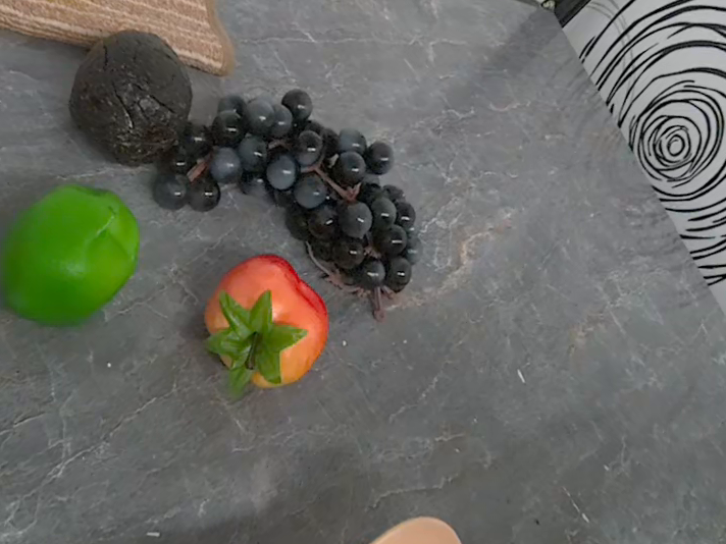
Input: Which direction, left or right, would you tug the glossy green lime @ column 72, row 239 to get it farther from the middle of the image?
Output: left
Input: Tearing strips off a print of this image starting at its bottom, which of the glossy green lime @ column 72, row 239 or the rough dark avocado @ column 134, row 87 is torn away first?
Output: the glossy green lime
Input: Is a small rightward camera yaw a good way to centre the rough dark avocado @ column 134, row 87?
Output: no
